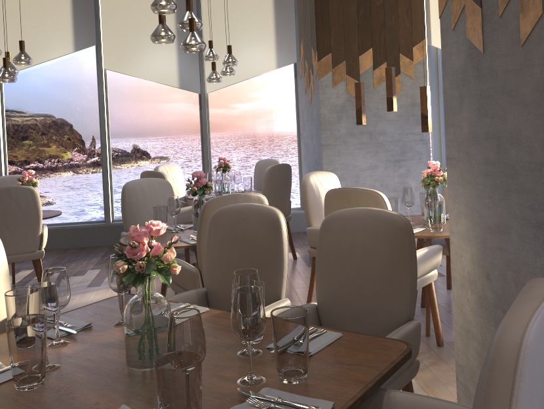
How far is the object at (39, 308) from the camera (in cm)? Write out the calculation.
Edge pixels: (47, 282), (47, 371)
True size: about 25.7 cm
Size in pixels = 371 - 282 = 89 px
Focal length: about 580 px
Depth = focal length * true size / size in pixels = 580 * 25.7 / 89 = 167.5 cm
